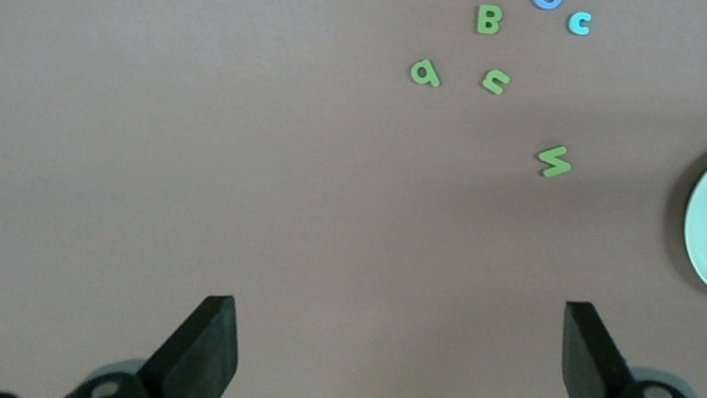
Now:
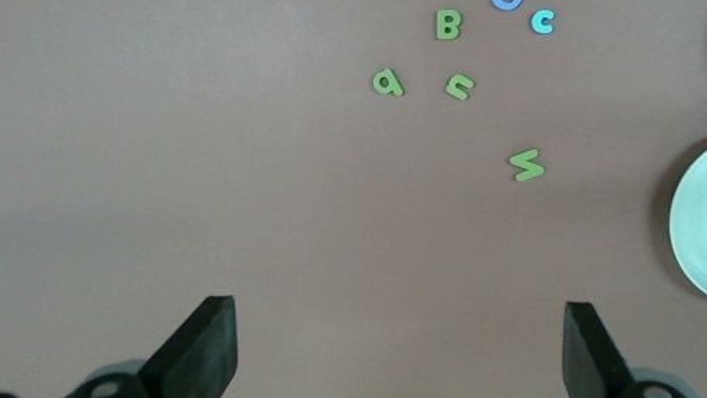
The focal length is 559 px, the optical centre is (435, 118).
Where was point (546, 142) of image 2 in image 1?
[574, 140]
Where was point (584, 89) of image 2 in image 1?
[613, 91]
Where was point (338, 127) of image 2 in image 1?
[372, 114]
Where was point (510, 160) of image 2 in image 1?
[539, 155]
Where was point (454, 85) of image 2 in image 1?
[491, 79]
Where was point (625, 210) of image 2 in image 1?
[643, 209]
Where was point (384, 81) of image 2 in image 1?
[422, 71]
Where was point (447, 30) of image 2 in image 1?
[488, 25]
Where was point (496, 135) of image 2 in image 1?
[527, 131]
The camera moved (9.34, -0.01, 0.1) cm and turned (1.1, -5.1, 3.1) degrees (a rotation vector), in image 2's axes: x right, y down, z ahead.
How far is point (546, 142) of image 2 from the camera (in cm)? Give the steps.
Same point in image 1: (574, 140)
Lens distortion: small
With the camera's turn undone = (574, 140) rotated by (-1.1, 5.1, -3.1) degrees = (630, 142)
Parallax in x = 630 - 546 = 84 px
Pixels from centre = 630 - 435 = 195 px
Depth = (focal length * move right - pixels from centre * move ahead) / parallax = (559 * 9.34 - 195 * 0.1) / 84 = (5221.06 - 19.5) / 84 = 5201.56 / 84 = 61.9 cm
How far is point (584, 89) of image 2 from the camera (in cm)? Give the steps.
Same point in image 1: (613, 91)
Lens distortion: small
With the camera's turn undone = (613, 91) rotated by (-1.1, 5.1, -3.1) degrees = (668, 90)
Parallax in x = 668 - 584 = 84 px
Pixels from centre = 668 - 435 = 233 px
Depth = (focal length * move right - pixels from centre * move ahead) / parallax = (559 * 9.34 - 233 * 0.1) / 84 = (5221.06 - 23.3) / 84 = 5197.76 / 84 = 61.9 cm
